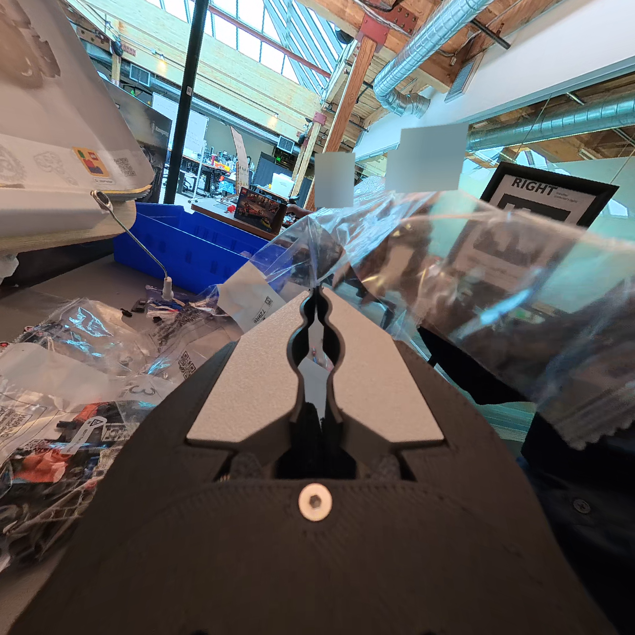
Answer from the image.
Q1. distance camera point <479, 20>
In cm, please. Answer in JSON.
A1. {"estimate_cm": 301.1}

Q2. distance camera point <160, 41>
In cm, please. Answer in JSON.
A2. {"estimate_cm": 495.9}

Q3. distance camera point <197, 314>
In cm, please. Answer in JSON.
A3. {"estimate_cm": 33.7}

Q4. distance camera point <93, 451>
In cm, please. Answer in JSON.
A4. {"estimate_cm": 18.6}

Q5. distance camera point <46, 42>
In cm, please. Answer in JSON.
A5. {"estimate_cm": 16.1}

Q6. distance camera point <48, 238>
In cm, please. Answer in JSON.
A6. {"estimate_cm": 14.2}

